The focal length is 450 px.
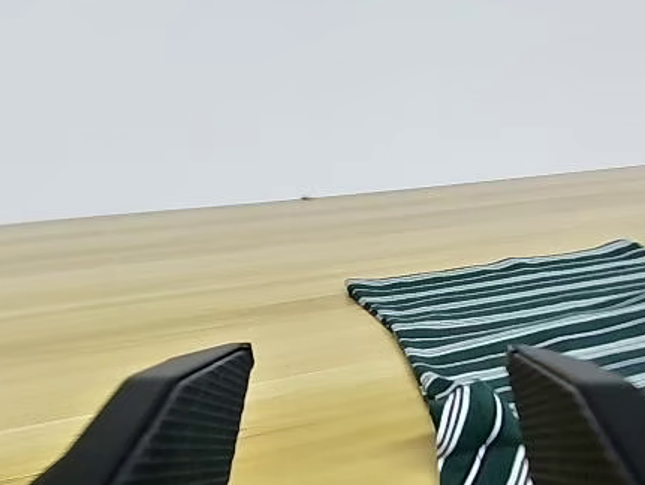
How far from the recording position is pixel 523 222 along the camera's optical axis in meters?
0.57

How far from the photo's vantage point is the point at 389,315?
33.1 centimetres

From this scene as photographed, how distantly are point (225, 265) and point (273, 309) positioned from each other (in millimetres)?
135

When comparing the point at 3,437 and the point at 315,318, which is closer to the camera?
the point at 3,437

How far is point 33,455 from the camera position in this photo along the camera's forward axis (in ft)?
0.69

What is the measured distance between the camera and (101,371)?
0.29 meters

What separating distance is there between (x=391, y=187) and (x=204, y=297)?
53.7 centimetres

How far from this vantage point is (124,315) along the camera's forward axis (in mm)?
373

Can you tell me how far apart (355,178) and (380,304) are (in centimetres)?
51.7

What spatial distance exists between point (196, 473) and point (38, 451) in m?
0.19

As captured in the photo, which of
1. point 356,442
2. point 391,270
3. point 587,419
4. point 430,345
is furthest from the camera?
point 391,270

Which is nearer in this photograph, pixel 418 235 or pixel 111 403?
pixel 111 403

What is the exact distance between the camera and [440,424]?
205mm

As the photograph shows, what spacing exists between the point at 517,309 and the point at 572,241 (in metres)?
0.22

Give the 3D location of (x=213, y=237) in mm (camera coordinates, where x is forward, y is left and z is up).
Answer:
(583, 134, 4)

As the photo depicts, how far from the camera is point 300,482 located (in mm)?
182

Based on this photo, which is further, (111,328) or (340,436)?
(111,328)

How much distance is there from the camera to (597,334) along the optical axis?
28.5 cm

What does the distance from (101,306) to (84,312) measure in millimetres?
13

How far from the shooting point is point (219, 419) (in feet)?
0.26

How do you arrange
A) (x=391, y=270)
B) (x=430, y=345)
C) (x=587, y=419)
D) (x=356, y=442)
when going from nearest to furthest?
1. (x=587, y=419)
2. (x=356, y=442)
3. (x=430, y=345)
4. (x=391, y=270)

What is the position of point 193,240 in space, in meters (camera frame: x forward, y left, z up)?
(0.575, 0.155, 0.000)

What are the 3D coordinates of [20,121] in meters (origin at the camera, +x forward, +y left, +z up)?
(0.740, 0.438, 0.170)
